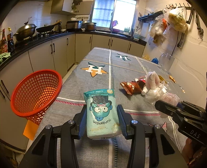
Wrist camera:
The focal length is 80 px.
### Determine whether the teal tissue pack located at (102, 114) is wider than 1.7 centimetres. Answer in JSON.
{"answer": true}

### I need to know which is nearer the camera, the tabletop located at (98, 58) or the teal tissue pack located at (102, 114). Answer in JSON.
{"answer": "teal tissue pack"}

